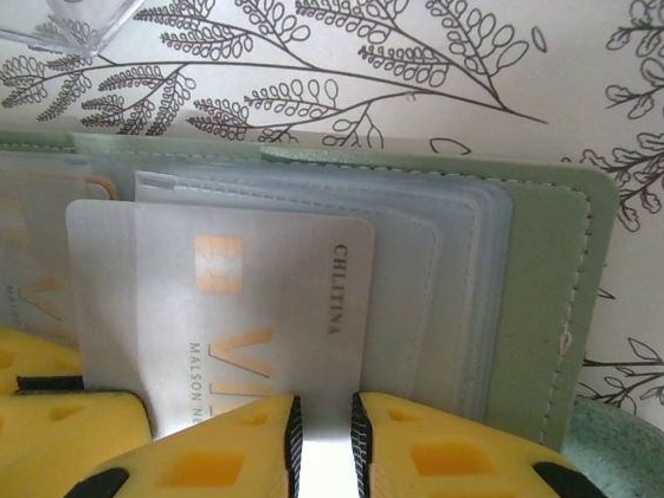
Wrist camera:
the pale credit card at (237, 297) depth estimate:
85 mm.
estimated depth of point (610, 221):
70 mm.
sensor-to-point (360, 97) distance:
78 mm.
